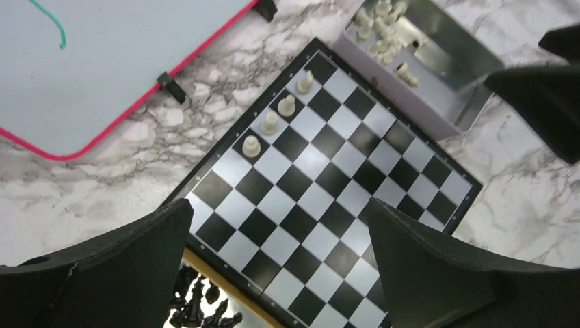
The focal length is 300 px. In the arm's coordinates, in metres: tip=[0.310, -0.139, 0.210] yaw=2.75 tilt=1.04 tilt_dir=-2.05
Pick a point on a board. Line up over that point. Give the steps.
Board: pixel (278, 231)
Where the gripper would land: (259, 211)
Error right in the picture ≈ 0.021 m
Error up in the picture ≈ -0.023 m
Picture right, in the arm's axes = (cos(yaw), sin(yaw)) = (cos(2.75), sin(2.75)) = (-0.924, 0.382)
Picture up, in the arm's axes = (-sin(yaw), cos(yaw)) = (-0.382, -0.924)
Move = error right * picture right + error up * picture up = 0.021 * (-0.924, 0.382) + (-0.023) * (-0.382, -0.924) = (-0.011, 0.029) m
Goal = tip + move = (0.310, -0.139) + (-0.011, 0.029) = (0.299, -0.110) m
Length of the move = sqrt((-0.011)^2 + 0.029^2) = 0.031 m
Lined up to begin with (within 0.02 m)? 0.031 >= 0.02, so no
